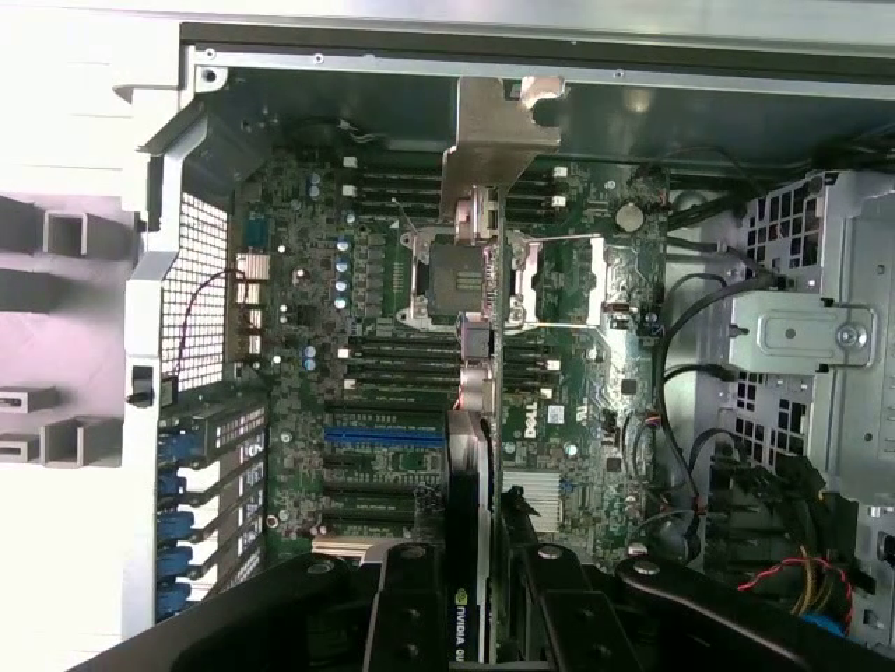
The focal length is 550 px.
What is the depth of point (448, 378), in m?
0.40
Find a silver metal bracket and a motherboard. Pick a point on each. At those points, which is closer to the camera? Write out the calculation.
Silver metal bracket: at (785, 332), depth ≈ 32.2 cm
Motherboard: at (353, 329), depth ≈ 40.3 cm
Depths: 32.2 < 40.3
Answer: silver metal bracket
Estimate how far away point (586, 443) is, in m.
0.41
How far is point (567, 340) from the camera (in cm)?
40.2
